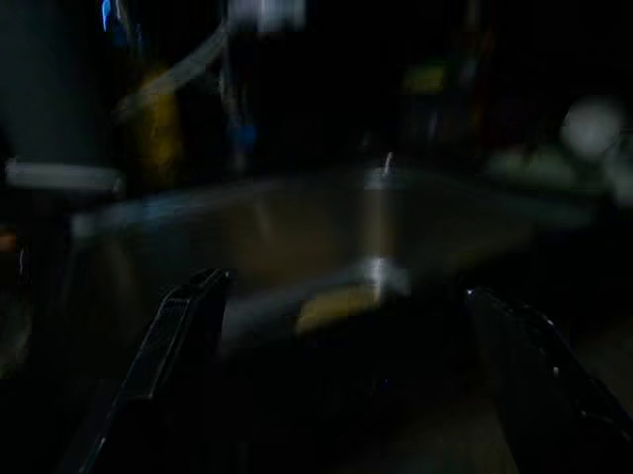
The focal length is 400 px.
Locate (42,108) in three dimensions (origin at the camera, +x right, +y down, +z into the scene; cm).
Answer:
(-31.8, -14.3, 45.4)

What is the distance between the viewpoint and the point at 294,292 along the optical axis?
2.136ft

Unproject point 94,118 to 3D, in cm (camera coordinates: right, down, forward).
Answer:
(-28.2, -14.3, 49.7)

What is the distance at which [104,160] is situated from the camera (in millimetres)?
516

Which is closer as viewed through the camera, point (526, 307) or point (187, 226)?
point (526, 307)

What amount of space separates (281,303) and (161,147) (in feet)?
0.98

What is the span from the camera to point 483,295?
103 millimetres

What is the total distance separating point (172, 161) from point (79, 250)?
211 mm

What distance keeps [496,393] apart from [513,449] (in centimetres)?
1.2

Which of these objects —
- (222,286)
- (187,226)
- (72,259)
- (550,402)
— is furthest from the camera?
(187,226)

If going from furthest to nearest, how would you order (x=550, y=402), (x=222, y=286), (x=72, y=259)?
(x=72, y=259) → (x=222, y=286) → (x=550, y=402)

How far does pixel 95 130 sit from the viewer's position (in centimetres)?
50.0

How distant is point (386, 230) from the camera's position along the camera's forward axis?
2.225 feet

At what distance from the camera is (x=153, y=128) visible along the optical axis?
57.7cm

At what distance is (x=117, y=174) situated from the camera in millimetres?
537

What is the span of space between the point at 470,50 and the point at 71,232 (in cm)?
74.3

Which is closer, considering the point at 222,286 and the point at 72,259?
the point at 222,286

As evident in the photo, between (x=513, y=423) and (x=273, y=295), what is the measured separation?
1.864ft

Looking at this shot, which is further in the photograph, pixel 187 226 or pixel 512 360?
pixel 187 226

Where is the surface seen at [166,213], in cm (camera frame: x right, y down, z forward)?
(-20.8, -2.7, 54.2)

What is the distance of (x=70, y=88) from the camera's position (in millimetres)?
464

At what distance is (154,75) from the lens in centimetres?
55.9

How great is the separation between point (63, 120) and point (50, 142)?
0.098 ft
